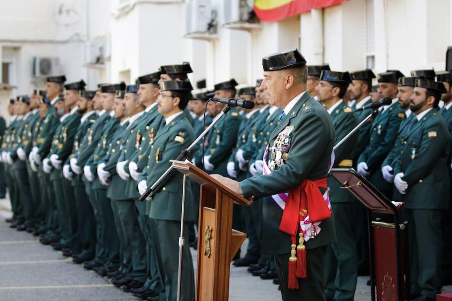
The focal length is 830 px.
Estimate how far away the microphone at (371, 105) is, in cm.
643.8
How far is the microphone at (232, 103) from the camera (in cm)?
579.7
